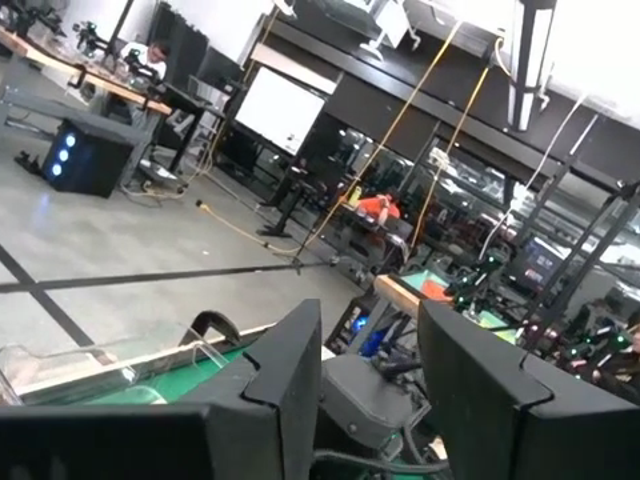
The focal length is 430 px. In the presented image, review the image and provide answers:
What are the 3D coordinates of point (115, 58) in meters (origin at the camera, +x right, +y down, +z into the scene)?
(-1.681, -1.495, 3.578)

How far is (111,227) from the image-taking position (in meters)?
3.00

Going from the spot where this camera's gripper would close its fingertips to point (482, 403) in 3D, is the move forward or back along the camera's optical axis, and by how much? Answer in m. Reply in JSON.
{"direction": "back", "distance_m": 0.039}

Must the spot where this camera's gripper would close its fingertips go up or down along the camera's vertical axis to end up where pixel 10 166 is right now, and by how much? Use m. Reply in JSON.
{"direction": "up", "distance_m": 0.536}

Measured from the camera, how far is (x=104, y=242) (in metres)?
2.78

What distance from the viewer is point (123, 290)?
2.40 metres

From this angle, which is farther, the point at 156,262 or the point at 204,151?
the point at 204,151

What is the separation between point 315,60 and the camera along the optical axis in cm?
537.8

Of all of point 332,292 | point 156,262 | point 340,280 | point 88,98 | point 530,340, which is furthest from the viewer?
point 340,280

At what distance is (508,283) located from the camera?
320.9 centimetres

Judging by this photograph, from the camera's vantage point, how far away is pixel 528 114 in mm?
3557

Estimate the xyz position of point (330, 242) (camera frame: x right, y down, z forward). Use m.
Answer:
(0.116, 0.023, 4.974)

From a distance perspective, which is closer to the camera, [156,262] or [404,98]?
[156,262]

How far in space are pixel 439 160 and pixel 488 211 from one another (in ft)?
2.56

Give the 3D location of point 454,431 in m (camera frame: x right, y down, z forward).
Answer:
(0.026, 0.037, 0.082)

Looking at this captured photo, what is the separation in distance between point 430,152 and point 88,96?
3367 mm

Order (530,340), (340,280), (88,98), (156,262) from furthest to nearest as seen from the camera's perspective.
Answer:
(340,280), (88,98), (156,262), (530,340)

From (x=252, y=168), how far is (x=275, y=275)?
229.5 cm

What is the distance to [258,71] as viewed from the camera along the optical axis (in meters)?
5.60

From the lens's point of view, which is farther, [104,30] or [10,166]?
[104,30]

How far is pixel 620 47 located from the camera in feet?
10.97

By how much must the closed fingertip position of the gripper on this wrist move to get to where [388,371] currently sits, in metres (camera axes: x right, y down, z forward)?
(0.032, 0.065, 0.170)

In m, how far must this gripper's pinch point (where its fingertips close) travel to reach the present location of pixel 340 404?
0.17

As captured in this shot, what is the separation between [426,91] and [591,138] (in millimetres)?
1789

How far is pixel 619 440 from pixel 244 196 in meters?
5.49

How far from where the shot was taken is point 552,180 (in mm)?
4362

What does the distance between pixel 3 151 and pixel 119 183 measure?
0.79 metres
